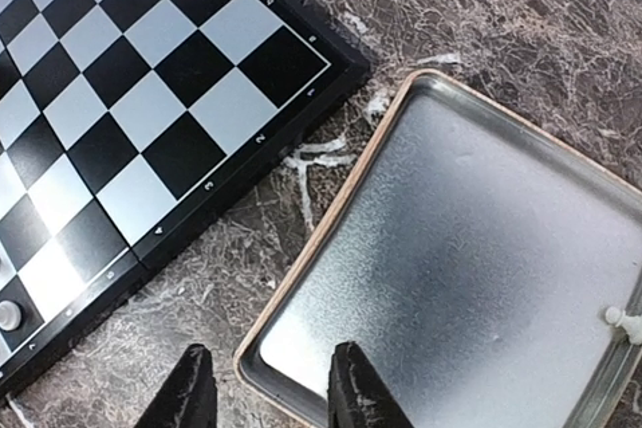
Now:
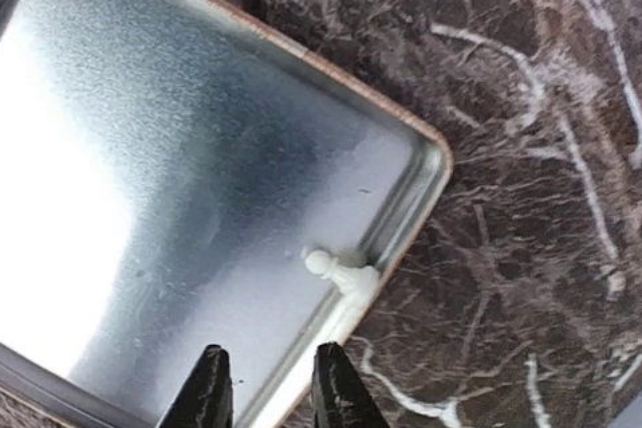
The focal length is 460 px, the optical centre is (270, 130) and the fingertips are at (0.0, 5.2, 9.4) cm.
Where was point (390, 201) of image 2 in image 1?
out of view
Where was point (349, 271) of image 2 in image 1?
[634, 318]
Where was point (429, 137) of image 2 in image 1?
out of view
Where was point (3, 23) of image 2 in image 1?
[389, 149]
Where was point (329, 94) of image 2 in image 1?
[607, 200]
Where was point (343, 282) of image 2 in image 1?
[631, 327]
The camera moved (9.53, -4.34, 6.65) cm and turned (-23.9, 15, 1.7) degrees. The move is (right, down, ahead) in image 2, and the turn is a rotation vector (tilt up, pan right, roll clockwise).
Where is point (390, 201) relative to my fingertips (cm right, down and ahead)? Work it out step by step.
Match in image 1: out of view, so can't triangulate
Depth ≈ 15.3 cm
Right of the camera = (x - centre x) * depth / focal length = (390 - 270) * 15.3 / 460 = 4.0 cm
Down from the camera = (y - centre y) * depth / focal length = (201 - 130) * 15.3 / 460 = 2.4 cm
From the fingertips = (right, down, depth) - fingertips = (4.0, 2.4, 15.3) - (0.0, 5.2, 9.4) = (4.0, -2.8, 5.9) cm
Between the fingers? no
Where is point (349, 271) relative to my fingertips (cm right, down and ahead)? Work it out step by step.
Match in image 1: (634, 318)
Lens distortion: too large to triangulate
Depth ≈ 14.8 cm
Right of the camera ≈ 2.6 cm
Down from the camera ≈ 4.7 cm
From the fingertips = (right, down, depth) - fingertips = (2.6, 4.7, 14.8) - (0.0, 5.2, 9.4) = (2.6, -0.5, 5.4) cm
Between the fingers? no
